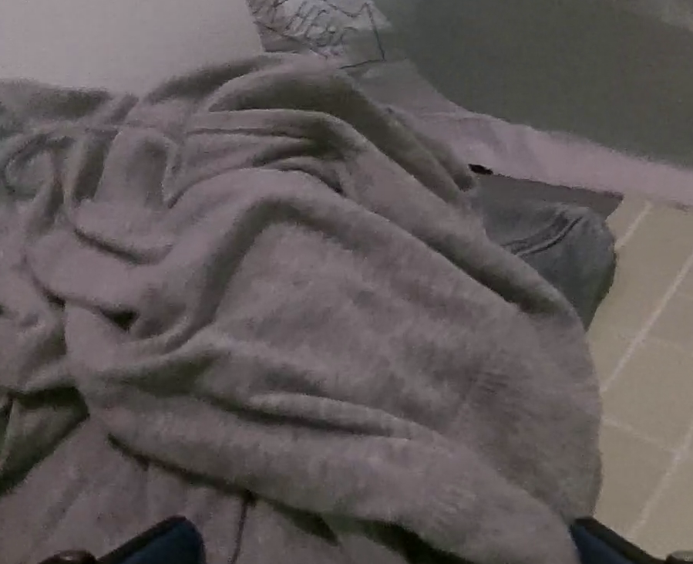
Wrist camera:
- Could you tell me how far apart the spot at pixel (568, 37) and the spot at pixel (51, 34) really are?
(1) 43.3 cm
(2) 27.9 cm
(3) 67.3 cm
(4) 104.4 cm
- 2
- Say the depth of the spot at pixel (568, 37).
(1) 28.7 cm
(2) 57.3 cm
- 1
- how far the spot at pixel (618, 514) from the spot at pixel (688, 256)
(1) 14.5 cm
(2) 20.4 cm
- 1
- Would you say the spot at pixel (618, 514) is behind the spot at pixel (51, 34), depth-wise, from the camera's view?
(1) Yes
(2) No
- 2
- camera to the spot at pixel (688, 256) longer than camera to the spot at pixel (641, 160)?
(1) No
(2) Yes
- 1
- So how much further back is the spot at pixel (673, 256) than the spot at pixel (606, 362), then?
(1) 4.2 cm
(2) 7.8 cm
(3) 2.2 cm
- 1
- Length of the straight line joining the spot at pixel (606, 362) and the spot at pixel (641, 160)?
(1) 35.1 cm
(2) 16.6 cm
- 2
